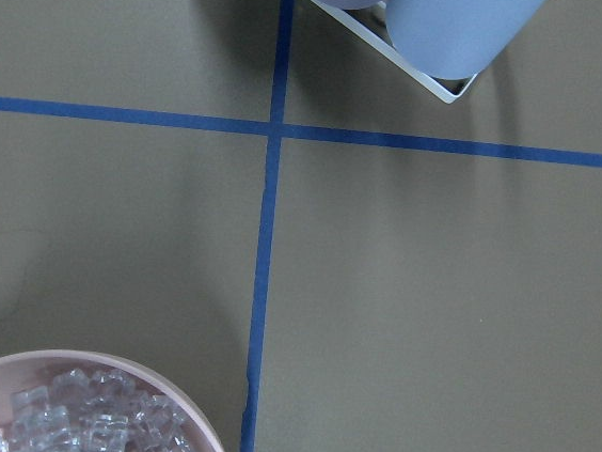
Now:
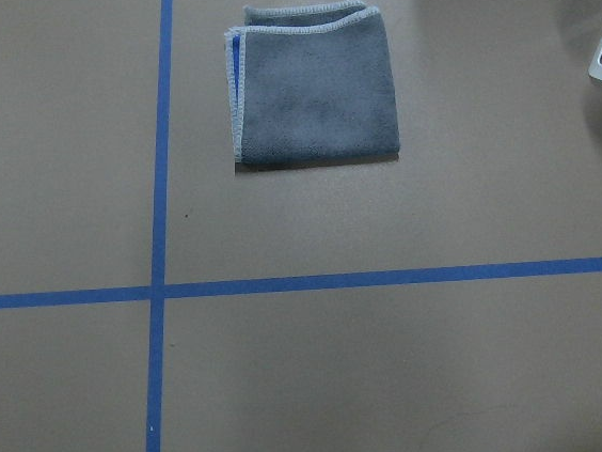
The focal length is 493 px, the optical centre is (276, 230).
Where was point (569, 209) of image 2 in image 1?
[143, 62]
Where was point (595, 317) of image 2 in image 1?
[135, 165]
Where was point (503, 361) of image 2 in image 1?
[40, 190]
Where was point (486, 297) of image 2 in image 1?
[41, 131]
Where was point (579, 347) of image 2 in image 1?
[112, 188]
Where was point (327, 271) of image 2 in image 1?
out of view
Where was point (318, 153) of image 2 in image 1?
out of view
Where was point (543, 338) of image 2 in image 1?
[83, 175]
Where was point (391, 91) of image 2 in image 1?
out of view
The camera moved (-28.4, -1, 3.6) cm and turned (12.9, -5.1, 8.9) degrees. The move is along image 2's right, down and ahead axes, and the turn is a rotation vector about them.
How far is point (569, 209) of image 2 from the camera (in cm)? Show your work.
Same point in image 1: (143, 62)
Lens distortion: small
Without the rotation = (143, 62) rotated by (-12.9, 5.1, -8.9) degrees = (179, 198)
Parallax in x = 179 - 569 = -390 px
Pixels from centre = 179 - 276 = -97 px
Depth = (focal length * move right - pixels from centre * move ahead) / parallax = (493 * (-28.4) - (-97) * 3.6) / (-390) = (-14001.2 - (-349.2)) / (-390) = -13652 / (-390) = 35.0 cm
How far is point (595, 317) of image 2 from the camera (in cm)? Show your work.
Same point in image 1: (135, 165)
Lens distortion: small
Without the rotation = (135, 165) rotated by (-12.9, 5.1, -8.9) degrees = (182, 295)
Parallax in x = 182 - 595 = -413 px
Pixels from centre = 182 - 276 = -94 px
Depth = (focal length * move right - pixels from centre * move ahead) / parallax = (493 * (-28.4) - (-94) * 3.6) / (-413) = (-14001.2 - (-338.4)) / (-413) = -13662.8 / (-413) = 33.1 cm
